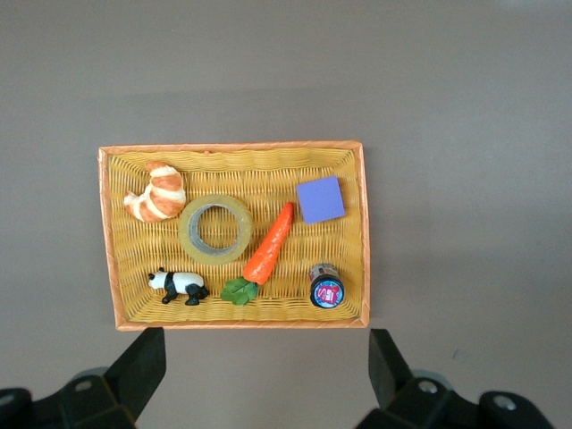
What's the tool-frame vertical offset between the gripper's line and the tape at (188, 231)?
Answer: Up 0.3 inches
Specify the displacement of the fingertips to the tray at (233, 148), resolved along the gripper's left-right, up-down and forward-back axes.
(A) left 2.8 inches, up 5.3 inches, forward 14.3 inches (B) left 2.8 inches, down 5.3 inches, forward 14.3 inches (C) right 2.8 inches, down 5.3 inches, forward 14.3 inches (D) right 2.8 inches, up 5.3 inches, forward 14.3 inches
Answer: A
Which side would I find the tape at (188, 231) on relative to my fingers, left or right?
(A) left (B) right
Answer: A
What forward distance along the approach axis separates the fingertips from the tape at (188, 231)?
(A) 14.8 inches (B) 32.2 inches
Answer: A
